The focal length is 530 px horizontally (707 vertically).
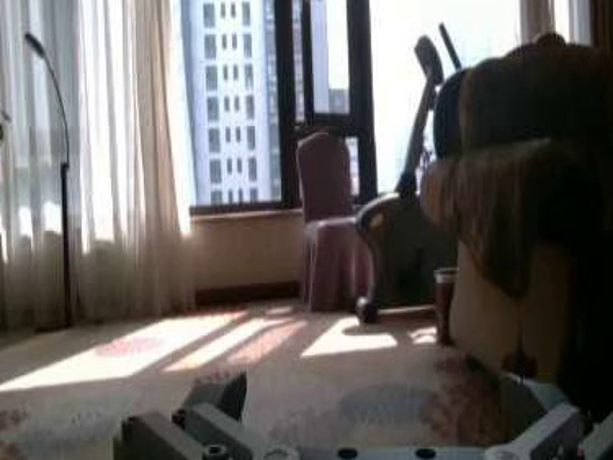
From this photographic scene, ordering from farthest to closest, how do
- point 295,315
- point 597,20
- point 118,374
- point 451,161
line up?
point 597,20 → point 295,315 → point 118,374 → point 451,161

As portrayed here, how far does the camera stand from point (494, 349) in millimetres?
1755

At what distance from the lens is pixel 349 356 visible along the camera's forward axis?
7.848 feet

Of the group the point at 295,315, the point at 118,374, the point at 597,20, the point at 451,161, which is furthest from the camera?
the point at 597,20

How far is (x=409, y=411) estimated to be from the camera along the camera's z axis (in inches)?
69.38

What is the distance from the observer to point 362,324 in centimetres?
289.0

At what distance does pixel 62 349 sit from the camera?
2.92 metres

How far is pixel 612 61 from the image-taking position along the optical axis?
1.94 m

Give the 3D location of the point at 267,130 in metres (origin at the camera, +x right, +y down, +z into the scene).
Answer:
(-0.277, -0.546, 3.876)

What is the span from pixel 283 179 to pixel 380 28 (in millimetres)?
1127

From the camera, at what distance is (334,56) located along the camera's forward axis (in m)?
3.90

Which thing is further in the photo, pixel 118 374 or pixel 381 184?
pixel 381 184

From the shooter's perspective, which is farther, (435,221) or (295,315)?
(295,315)

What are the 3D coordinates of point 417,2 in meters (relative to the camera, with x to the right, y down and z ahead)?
(0.853, -1.303, 3.964)

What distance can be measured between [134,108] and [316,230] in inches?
53.07

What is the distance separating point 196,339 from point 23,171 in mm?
1590

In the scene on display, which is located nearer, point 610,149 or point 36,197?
point 610,149

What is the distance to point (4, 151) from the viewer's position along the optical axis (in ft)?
11.54

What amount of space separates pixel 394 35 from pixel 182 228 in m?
1.89

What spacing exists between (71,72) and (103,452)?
2.46 meters

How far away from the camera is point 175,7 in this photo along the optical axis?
3723mm

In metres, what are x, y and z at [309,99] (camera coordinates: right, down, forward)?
(0.030, -0.714, 3.847)

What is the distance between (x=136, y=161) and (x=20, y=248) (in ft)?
2.74
